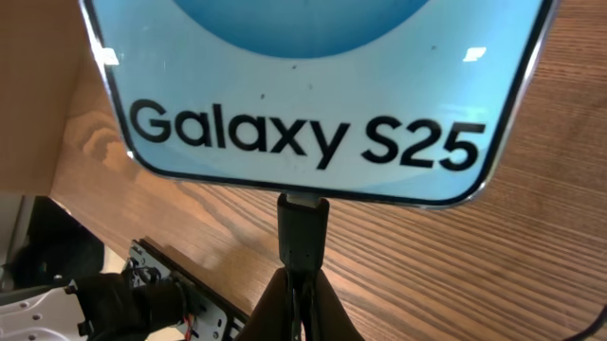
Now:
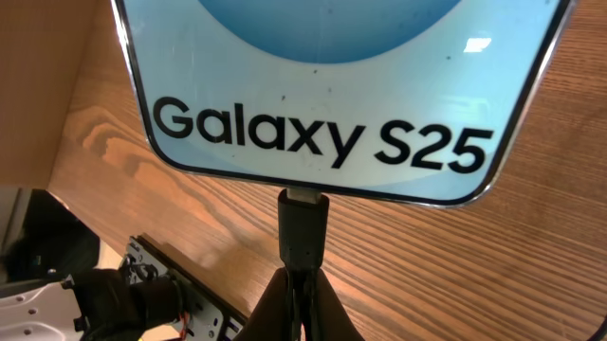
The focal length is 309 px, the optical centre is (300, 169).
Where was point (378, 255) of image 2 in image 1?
[379, 251]
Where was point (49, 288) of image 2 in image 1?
[53, 293]
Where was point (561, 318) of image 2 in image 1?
[563, 309]
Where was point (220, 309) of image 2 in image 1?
[224, 309]
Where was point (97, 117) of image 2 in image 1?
[96, 122]
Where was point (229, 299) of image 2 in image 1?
[232, 300]
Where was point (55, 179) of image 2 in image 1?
[57, 185]
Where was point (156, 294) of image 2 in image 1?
[159, 296]
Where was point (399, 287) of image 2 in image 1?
[401, 282]
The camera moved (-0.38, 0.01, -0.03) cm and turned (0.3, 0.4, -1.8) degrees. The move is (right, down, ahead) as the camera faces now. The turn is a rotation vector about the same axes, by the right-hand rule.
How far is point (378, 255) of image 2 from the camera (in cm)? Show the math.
In image 1: (379, 251)
Lens distortion: small
With the camera's turn undone = (379, 251) rotated by (-0.3, -0.4, 1.8) degrees = (374, 255)
Parallax in x = 374 - 378 = -4 px, too small to triangulate
Depth ≈ 32.3 cm
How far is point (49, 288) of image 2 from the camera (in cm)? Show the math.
In image 1: (53, 293)
Lens distortion: small
With the camera's turn undone = (53, 293) rotated by (-0.3, -0.4, 1.8) degrees = (45, 288)
Parallax in x = 45 - 49 = -4 px, too small to triangulate
Depth ≈ 30.2 cm
